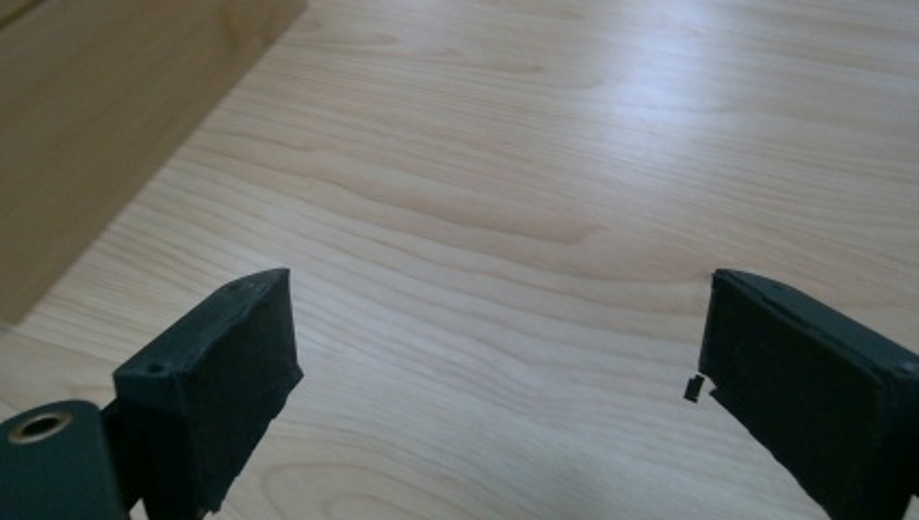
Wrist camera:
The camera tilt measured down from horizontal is 57°.
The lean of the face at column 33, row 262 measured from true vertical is 1°.
